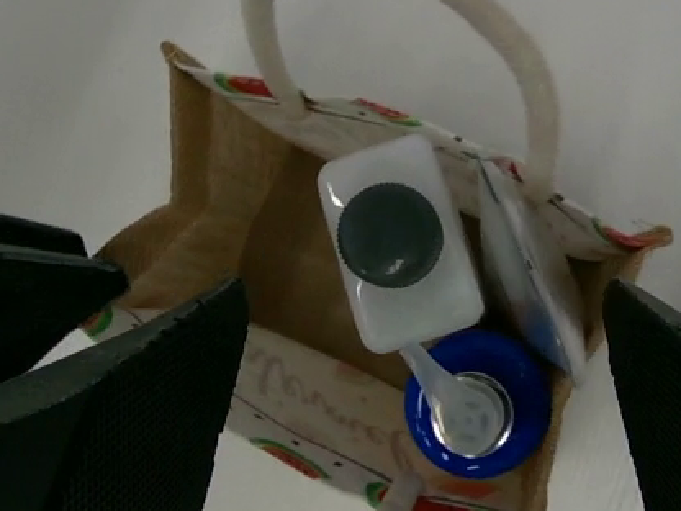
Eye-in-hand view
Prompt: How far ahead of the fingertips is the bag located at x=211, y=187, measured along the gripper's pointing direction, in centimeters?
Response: About 14 centimeters.

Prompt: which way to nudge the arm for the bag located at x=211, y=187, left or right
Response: Left.

